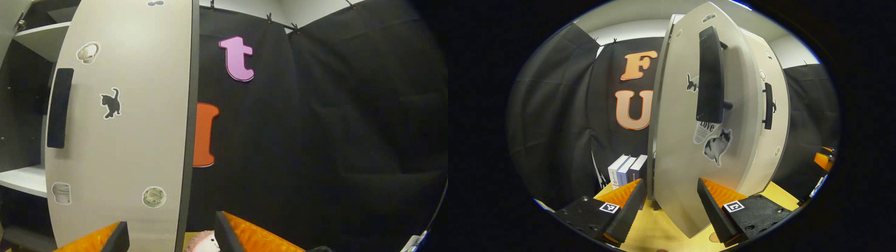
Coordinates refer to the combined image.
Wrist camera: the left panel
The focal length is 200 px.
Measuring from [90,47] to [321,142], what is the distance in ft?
3.580

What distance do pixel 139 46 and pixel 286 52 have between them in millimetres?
1088

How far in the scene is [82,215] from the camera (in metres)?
0.264

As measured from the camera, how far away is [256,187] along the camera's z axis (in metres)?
0.974

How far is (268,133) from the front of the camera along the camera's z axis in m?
1.030

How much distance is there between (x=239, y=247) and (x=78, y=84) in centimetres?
37.6

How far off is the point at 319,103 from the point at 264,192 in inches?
25.08

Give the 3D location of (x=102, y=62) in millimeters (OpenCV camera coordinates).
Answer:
(-219, -143, 301)

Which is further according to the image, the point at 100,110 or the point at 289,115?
the point at 289,115

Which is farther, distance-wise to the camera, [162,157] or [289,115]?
[289,115]

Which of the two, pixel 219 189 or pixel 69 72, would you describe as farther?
pixel 219 189

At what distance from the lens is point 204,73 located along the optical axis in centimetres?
95.9

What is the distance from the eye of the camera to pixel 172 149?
1.122 ft

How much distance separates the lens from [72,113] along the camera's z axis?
0.274 metres

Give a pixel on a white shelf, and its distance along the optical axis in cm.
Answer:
(18, 180), 25.0 cm

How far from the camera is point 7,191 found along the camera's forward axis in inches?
10.05

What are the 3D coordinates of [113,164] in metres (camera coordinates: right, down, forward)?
(-0.192, 0.079, 0.298)

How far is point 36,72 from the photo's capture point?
0.413 meters
